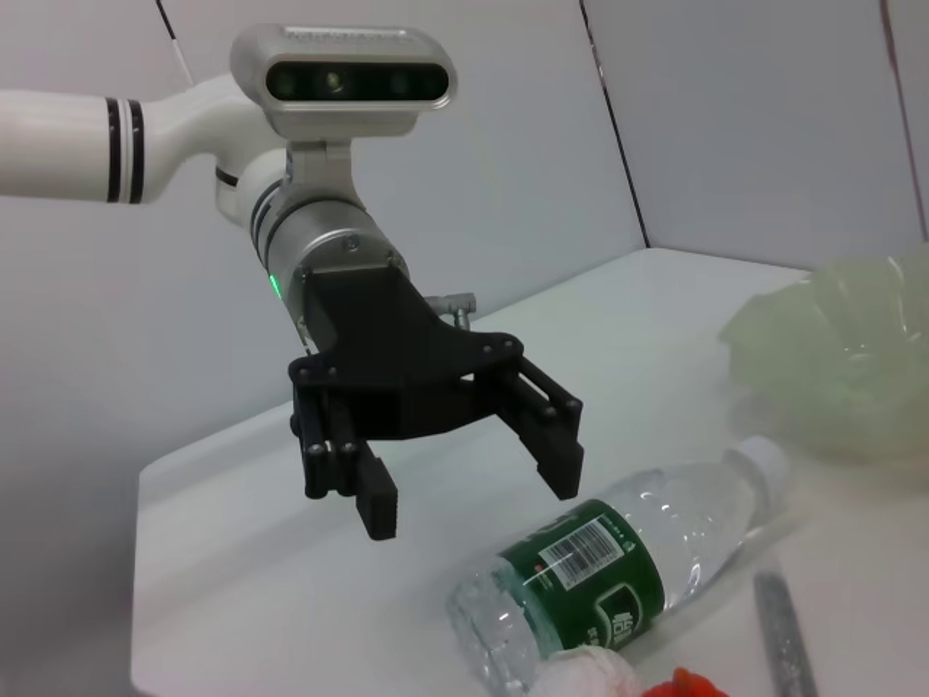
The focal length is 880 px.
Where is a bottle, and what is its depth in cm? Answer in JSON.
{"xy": [627, 555], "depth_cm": 37.8}
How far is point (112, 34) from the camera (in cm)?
79.7
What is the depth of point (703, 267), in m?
0.88
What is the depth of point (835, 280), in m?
0.60
